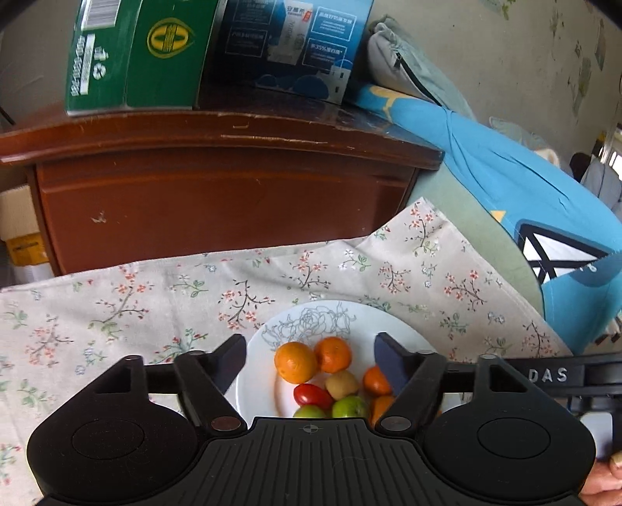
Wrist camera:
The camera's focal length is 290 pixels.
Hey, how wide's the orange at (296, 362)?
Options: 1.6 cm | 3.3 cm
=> 3.3 cm
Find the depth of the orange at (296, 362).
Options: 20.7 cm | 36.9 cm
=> 20.7 cm
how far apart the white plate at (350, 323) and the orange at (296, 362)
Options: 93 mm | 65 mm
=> 93 mm
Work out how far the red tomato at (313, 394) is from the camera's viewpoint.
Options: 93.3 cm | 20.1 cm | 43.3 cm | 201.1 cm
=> 20.1 cm
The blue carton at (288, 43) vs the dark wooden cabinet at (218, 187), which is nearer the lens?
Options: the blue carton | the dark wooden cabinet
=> the dark wooden cabinet
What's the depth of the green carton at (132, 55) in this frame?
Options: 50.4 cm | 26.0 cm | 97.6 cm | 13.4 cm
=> 13.4 cm
